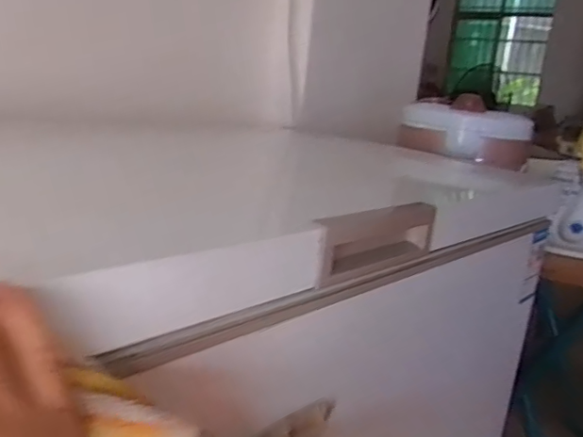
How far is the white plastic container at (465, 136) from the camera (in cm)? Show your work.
Edge pixels: (402, 119), (530, 145)
Actual size ~ 26.3 cm
Apparent size = sqrt((530 - 402)**2 + (145 - 119)**2) = 131 px
Focal length ~ 570 px
Depth = focal length * actual size / apparent size = 570 * 26.3 / 131 = 114.4 cm
